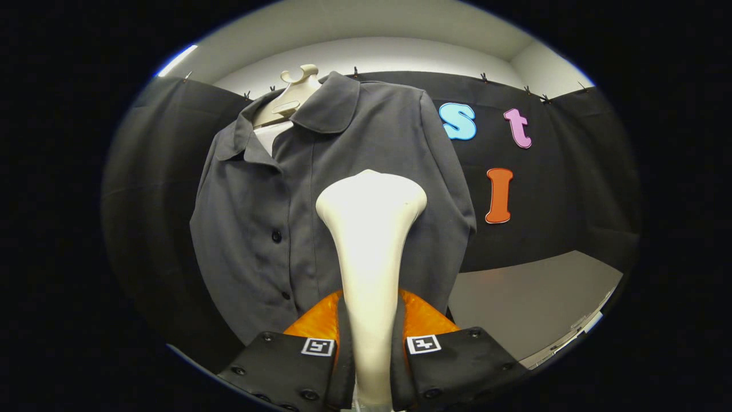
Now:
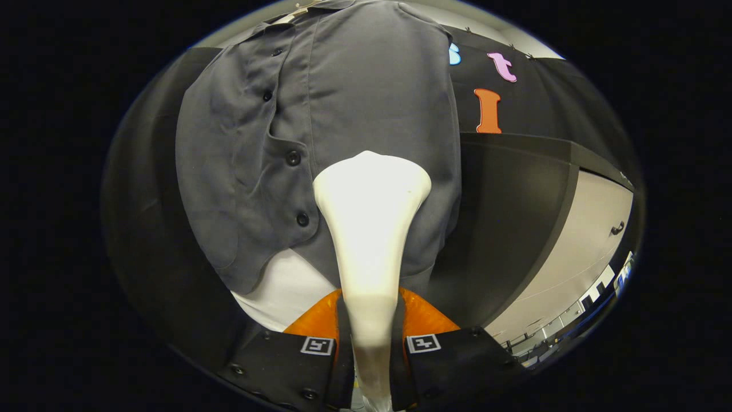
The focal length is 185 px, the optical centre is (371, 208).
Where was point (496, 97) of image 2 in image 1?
[509, 175]
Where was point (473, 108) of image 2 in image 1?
[484, 193]
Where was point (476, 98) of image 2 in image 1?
[488, 180]
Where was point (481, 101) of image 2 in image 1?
[493, 183]
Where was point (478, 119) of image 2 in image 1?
[488, 206]
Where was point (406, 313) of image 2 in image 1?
on the gripper
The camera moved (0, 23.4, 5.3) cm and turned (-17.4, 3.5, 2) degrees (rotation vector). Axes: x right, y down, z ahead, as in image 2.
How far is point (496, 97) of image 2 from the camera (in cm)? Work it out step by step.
In image 1: (509, 175)
Lens distortion: too large to triangulate
Depth ≈ 64.8 cm
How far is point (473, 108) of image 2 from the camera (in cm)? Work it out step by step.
In image 1: (484, 193)
Lens distortion: too large to triangulate
Depth ≈ 71.8 cm
